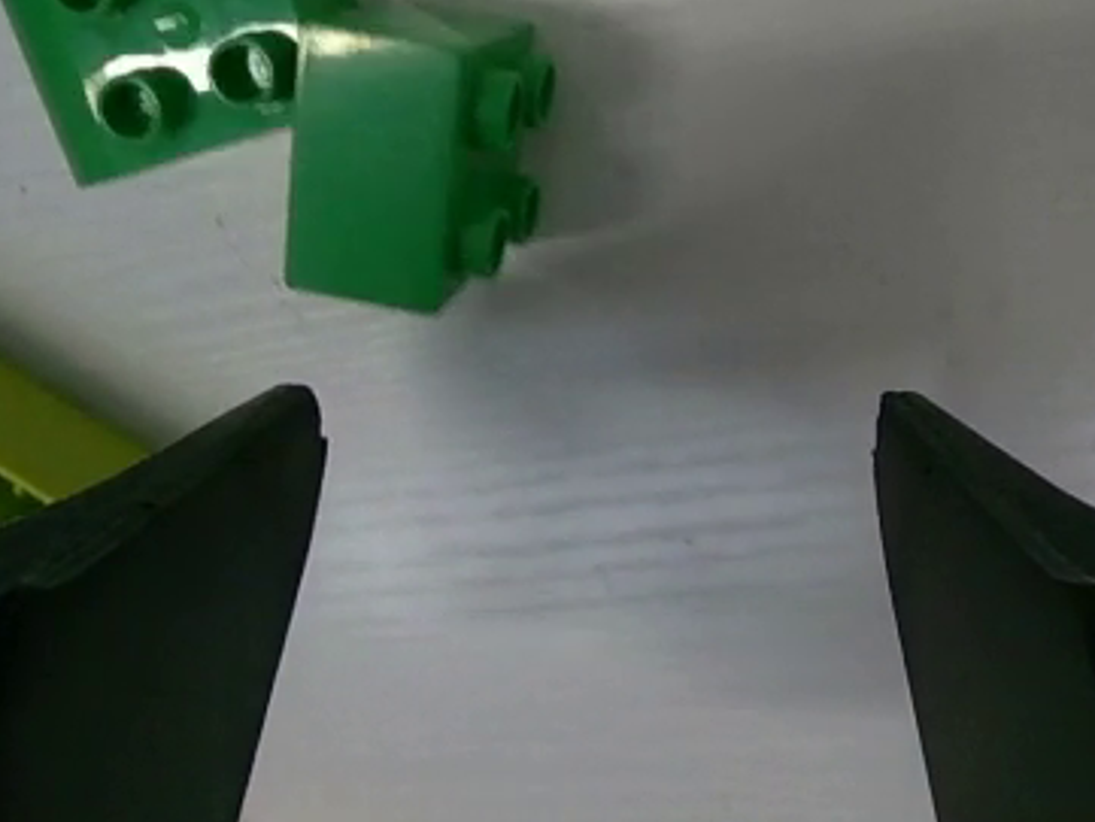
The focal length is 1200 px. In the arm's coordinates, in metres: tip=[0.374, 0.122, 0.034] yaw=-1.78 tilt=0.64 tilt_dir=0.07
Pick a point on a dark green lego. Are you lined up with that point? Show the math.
Dark green lego: at (159, 13)
Where the gripper would land if it went straight down: (628, 363)
Offset right in the picture ~ -0.055 m
Offset up in the picture ~ 0.050 m
Picture right, in the arm's axes = (cos(yaw), sin(yaw)) = (cos(-1.78), sin(-1.78)) = (-0.208, -0.978)
Picture up, in the arm's axes = (-sin(yaw), cos(yaw)) = (0.978, -0.208)
Move = offset right * picture right + offset up * picture up = -0.055 * (-0.208, -0.978) + 0.050 * (0.978, -0.208) = (0.060, 0.043) m
New position = tip + move = (0.374, 0.122) + (0.060, 0.043) = (0.434, 0.165) m
Distance to move = sqrt(0.060**2 + 0.043**2) = 0.074 m
Lined up (within 0.02 m)? 0.074 >= 0.02, so no
